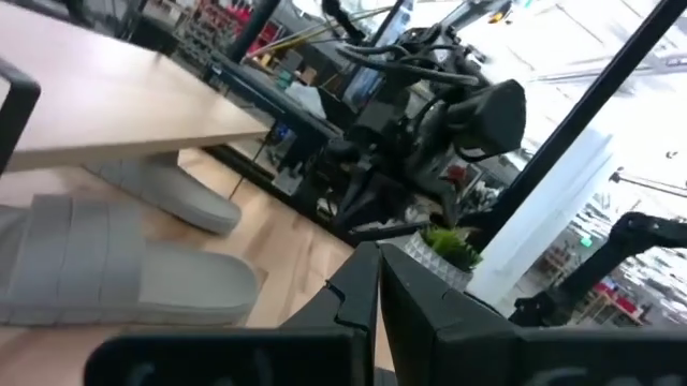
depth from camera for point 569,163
Roughly 3.302 metres from the viewpoint.
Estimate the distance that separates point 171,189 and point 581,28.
About 3.536 metres.
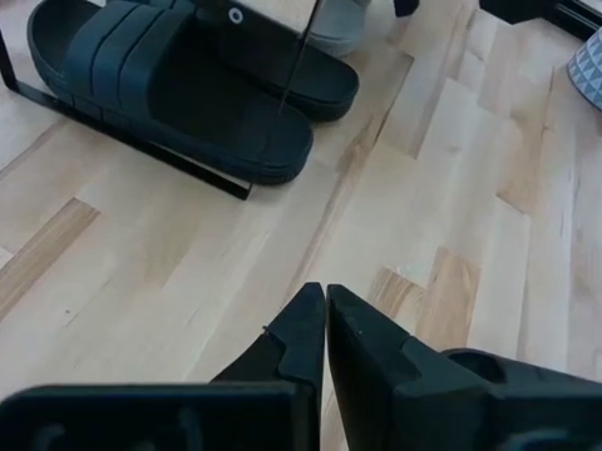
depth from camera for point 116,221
Roughly 0.283 metres from the viewpoint.
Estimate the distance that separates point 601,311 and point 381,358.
About 0.409 metres.
